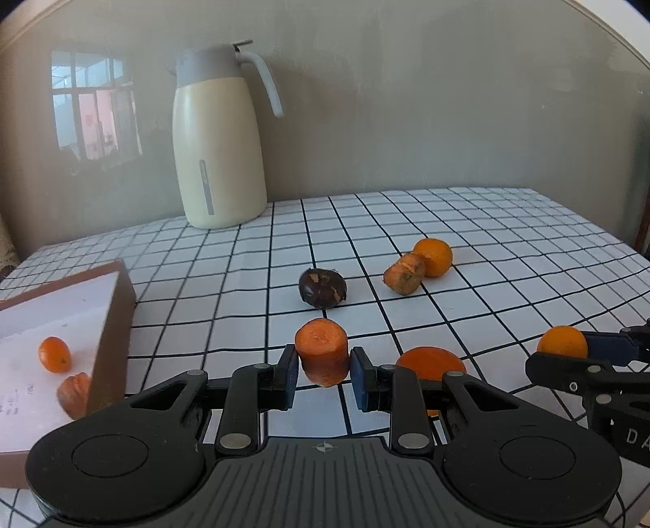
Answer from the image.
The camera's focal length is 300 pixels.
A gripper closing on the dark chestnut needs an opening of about 3.9 centimetres.
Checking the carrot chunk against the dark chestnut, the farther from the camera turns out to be the dark chestnut.
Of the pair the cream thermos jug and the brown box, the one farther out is the cream thermos jug.
